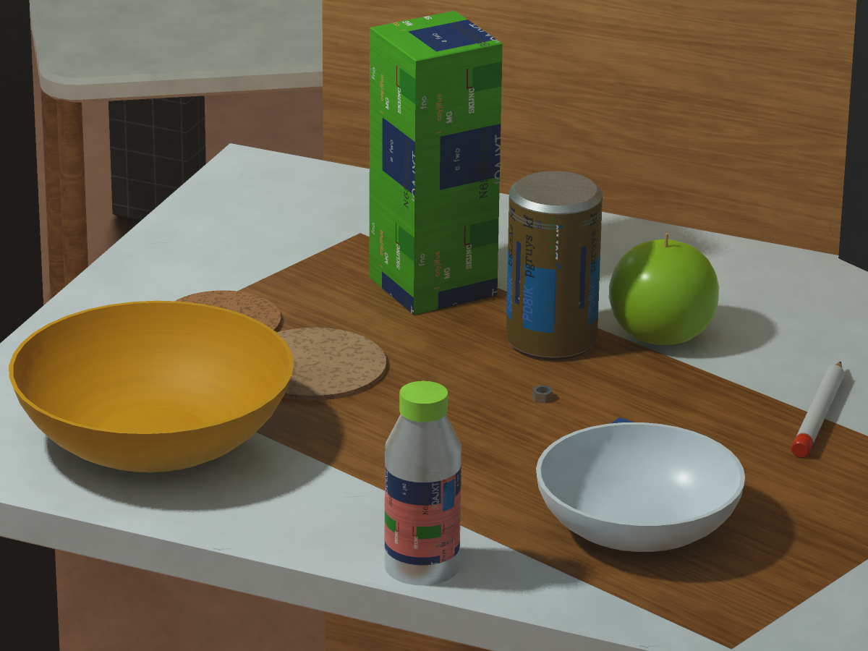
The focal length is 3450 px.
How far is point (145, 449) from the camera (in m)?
2.257
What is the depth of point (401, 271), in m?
2.530
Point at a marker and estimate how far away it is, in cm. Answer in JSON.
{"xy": [817, 411], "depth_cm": 237.9}
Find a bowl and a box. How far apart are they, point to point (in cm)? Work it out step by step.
Bowl: at (639, 484), depth ≈ 229.6 cm
Box: at (435, 160), depth ≈ 247.9 cm
Gap in the image plane ≈ 26.2 cm
Depth gap = 247.9 − 229.6 = 18.3 cm
Distance = √(gap in the image plane² + depth gap²) = √(26.2² + 18.3²) = 32.0 cm
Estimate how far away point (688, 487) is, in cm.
228.6
